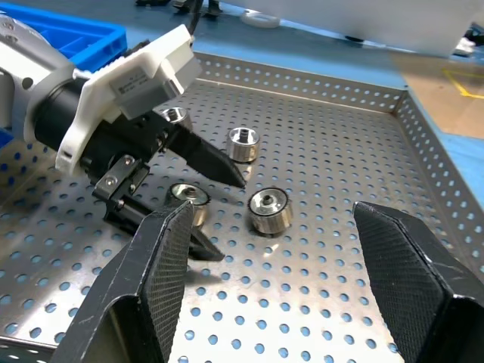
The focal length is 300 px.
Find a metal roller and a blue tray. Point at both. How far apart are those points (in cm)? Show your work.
Metal roller: pixel (269, 206), depth ≈ 24.5 cm
Blue tray: pixel (81, 39), depth ≈ 41.7 cm
Difference in the image plane ≈ 33.6 cm
Depth difference = 41.7 − 24.5 = 17.2 cm
Straight-line distance = √(difference in the image plane² + depth difference²) = √(33.6² + 17.2²) = 37.7 cm
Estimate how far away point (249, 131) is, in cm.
31.8
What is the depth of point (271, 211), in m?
0.242
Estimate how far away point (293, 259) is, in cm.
23.9
